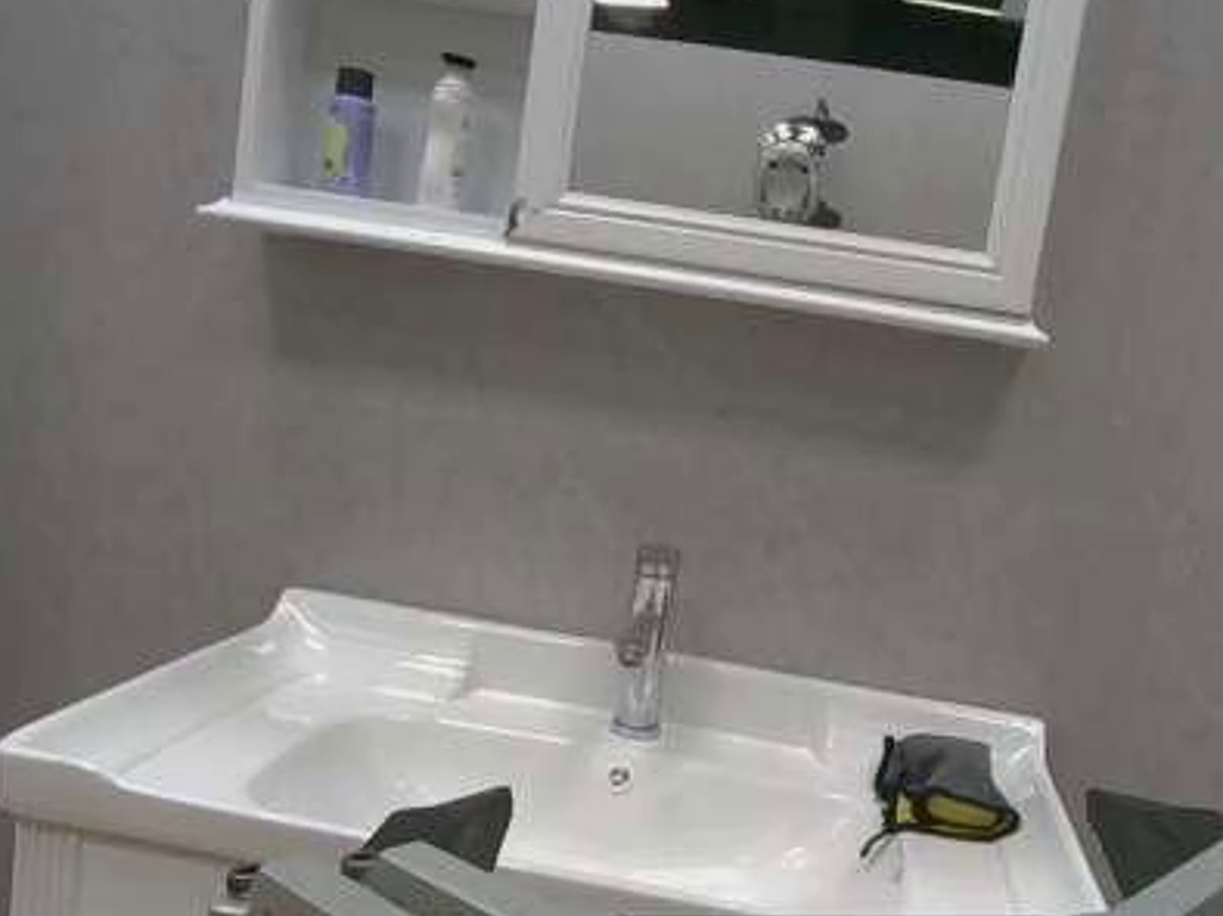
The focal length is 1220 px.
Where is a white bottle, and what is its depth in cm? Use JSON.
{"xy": [451, 113], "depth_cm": 108.4}
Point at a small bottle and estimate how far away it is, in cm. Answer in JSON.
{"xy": [355, 119], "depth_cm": 108.8}
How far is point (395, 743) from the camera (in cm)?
106.8
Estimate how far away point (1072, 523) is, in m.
1.130
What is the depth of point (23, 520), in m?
1.240
